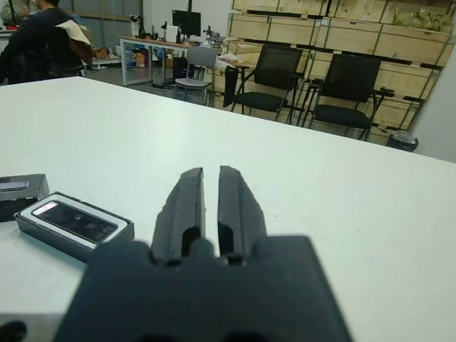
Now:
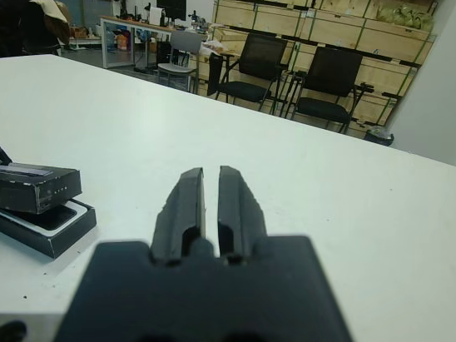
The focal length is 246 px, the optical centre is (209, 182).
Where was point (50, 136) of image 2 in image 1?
[85, 154]
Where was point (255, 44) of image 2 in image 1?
[270, 55]
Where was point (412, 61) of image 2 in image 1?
[433, 64]
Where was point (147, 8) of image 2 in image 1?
[164, 27]
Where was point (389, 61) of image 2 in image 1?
[409, 65]
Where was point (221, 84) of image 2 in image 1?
[237, 95]
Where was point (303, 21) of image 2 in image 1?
[317, 29]
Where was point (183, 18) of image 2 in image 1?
[198, 34]
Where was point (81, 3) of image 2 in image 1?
[101, 25]
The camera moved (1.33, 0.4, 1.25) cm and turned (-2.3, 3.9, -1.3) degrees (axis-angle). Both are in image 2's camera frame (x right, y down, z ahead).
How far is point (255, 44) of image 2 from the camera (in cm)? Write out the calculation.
Match in image 1: (270, 55)
Lens distortion: small
With the camera's turn undone = (270, 55) rotated by (2.3, -3.9, 1.3) degrees = (257, 45)
Parallax in x = 257 - 255 = 2 px, too small to triangulate
Estimated depth ≈ 240.9 cm
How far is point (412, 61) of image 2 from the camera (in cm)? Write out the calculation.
Match in image 1: (433, 64)
Lens distortion: too large to triangulate
Estimated depth ≈ 211.1 cm
